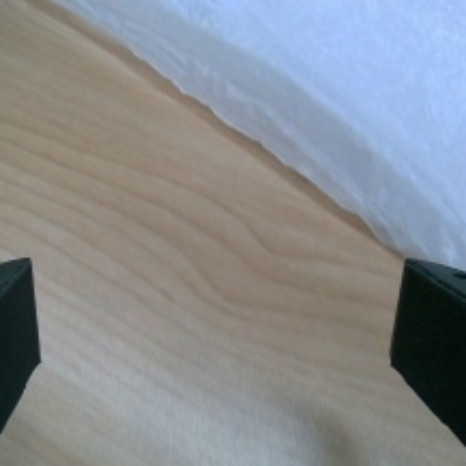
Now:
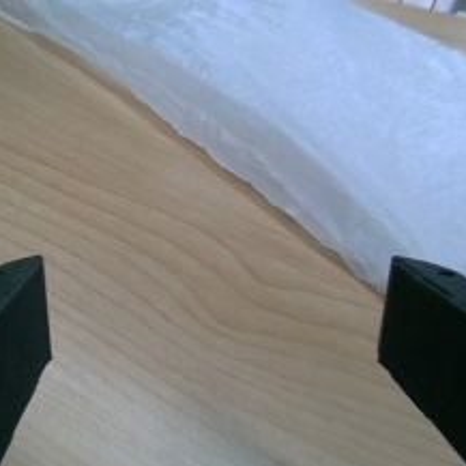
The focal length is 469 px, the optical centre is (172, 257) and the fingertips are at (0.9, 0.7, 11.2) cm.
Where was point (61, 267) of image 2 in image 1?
[53, 244]
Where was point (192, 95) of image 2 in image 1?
[193, 48]
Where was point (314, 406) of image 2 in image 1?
[332, 391]
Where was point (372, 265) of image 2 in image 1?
[397, 228]
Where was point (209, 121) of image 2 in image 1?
[212, 75]
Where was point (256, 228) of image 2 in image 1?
[266, 192]
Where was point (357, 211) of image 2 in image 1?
[380, 168]
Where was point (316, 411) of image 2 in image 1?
[335, 395]
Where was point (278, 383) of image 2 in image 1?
[291, 365]
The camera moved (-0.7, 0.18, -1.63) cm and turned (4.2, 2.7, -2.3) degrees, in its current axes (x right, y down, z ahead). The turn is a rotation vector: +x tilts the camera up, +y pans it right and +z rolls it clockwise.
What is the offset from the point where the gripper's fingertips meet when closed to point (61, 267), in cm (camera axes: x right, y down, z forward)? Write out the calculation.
Same point in image 1: (53, 244)
Lens distortion: small
With the camera's turn undone = (53, 244) rotated by (-4.2, -2.7, 2.3) degrees = (29, 273)
Shift in x = 29 - 61 = -32 px
Pixels from centre = 29 - 172 = -143 px
Depth = (focal length × move right - pixels from centre × move ahead) / shift = (469 × (-0.7) - (-143) × (-1.63)) / (-32) = (-328.3 - 233.09) / (-32) = -561.39 / (-32) = 17.5 cm
Right of the camera = (x - centre x) × depth / focal length = (61 - 172) × 17.5 / 469 = -4.1 cm
Down from the camera = (y - centre y) × depth / focal length = (267 - 257) × 17.5 / 469 = 0.4 cm
Offset = (right, down, depth) - fingertips = (-4.1, 0.4, 17.5) - (0.9, 0.7, 11.2) = (-5.0, -0.3, 6.3) cm
Is that point where the fingertips would close? no
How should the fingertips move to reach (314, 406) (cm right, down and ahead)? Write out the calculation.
Same point in image 1: (332, 391)
Lens distortion: small
With the camera's turn undone = (332, 391) rotated by (-4.2, -2.7, 2.3) degrees = (305, 433)
Shift in y = 433 - 406 = 27 px
Pixels from centre = 433 - 257 = 176 px
Depth = (focal length × move down - pixels from centre × move ahead) / shift = (469 × 0.18 - 176 × (-1.63)) / 27 = (84.42 - (-286.88)) / 27 = 371.3 / 27 = 13.8 cm
Right of the camera = (x - centre x) × depth / focal length = (314 - 172) × 13.8 / 469 = 4.2 cm
Down from the camera = (y - centre y) × depth / focal length = (406 - 257) × 13.8 / 469 = 4.4 cm
Offset = (right, down, depth) - fingertips = (4.2, 4.4, 13.8) - (0.9, 0.7, 11.2) = (3.3, 3.7, 2.6) cm
Is that point where the fingertips would close? no
